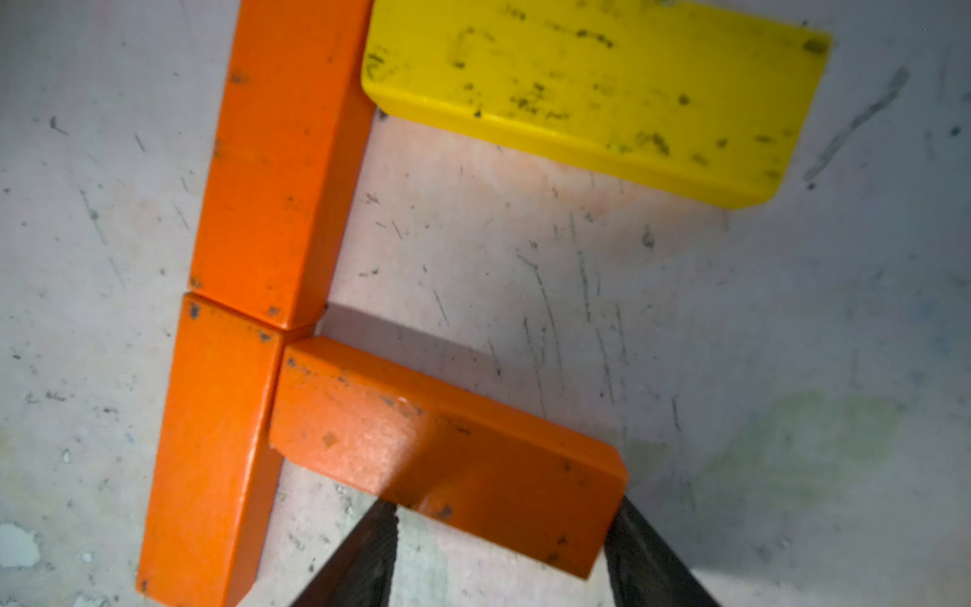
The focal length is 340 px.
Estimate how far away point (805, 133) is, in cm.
8.0
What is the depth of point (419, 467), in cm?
8.5
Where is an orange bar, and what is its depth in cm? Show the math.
Pixel: (521, 481)
Opposite edges: (278, 385), (612, 518)
Span in the image = √((612 - 278)² + (518 - 385)²) = 360 px
Real span ≈ 8.8 cm
Distance from the camera = focal length · real span / span in the image = 340 · 8.8 / 360 = 8.3 cm
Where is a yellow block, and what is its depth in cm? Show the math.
Pixel: (655, 93)
Opposite edges: (371, 24), (800, 126)
Span in the image = √((800 - 371)² + (126 - 24)²) = 441 px
Real span ≈ 9.2 cm
Distance from the camera = focal length · real span / span in the image = 340 · 9.2 / 441 = 7.1 cm
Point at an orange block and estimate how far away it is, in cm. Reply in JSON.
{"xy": [217, 464], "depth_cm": 9.5}
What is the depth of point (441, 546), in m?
0.107
